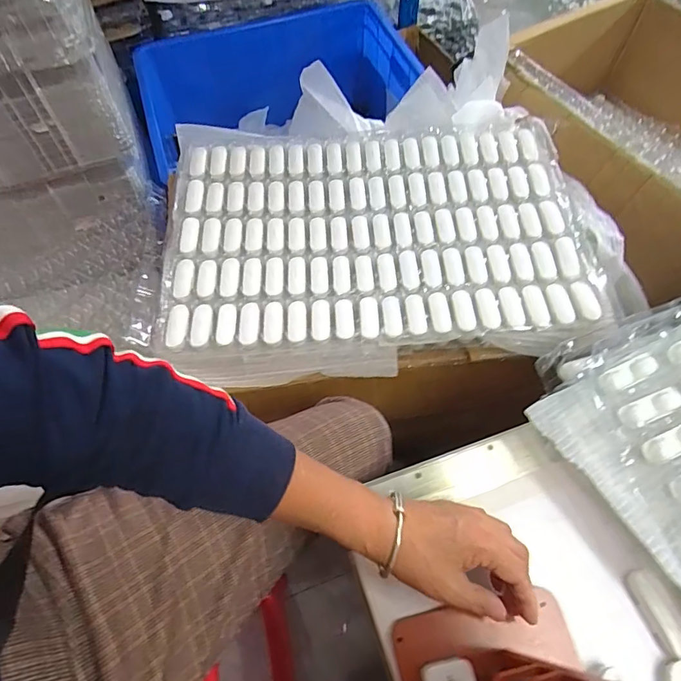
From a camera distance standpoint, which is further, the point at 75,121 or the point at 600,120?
the point at 600,120

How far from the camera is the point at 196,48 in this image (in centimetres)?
110.8

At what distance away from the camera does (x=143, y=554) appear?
37.2 cm

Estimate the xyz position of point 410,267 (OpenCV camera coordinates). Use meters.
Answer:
(0.097, -0.101, 0.640)

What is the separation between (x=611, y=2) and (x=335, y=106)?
704mm

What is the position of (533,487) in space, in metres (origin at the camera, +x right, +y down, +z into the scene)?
(0.182, 0.139, 0.435)

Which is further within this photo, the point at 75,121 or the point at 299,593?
the point at 299,593

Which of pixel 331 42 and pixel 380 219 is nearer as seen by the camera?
pixel 380 219

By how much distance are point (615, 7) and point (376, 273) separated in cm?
94.4

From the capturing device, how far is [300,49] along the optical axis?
46.02 inches

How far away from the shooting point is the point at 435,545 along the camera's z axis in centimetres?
33.2

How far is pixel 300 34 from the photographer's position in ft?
3.759

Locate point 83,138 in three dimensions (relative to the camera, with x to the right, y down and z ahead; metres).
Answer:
(-0.403, -0.318, 0.725)

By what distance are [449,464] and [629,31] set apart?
1224 mm

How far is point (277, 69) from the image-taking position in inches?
46.66

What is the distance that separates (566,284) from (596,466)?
0.299 m

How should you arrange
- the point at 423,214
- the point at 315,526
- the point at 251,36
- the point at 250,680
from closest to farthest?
the point at 315,526 < the point at 423,214 < the point at 250,680 < the point at 251,36

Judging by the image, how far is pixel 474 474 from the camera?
443 millimetres

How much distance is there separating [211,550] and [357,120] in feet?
2.467

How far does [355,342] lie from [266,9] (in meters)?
0.966

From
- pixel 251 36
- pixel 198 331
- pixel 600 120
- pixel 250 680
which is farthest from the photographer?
pixel 251 36

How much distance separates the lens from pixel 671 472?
385 millimetres

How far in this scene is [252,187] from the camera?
28.08 inches
